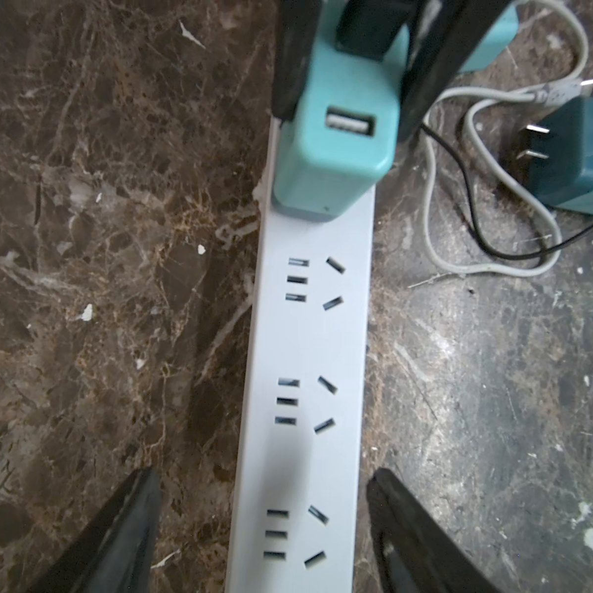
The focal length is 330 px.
Lining the jaws up with the strip seen at (305,333) requires a translation of 0.016 m to the right and 0.021 m up.
Projected onto the approach axis, the distance from the fingertips to the strip seen at (305,333) comes to 0.041 m.
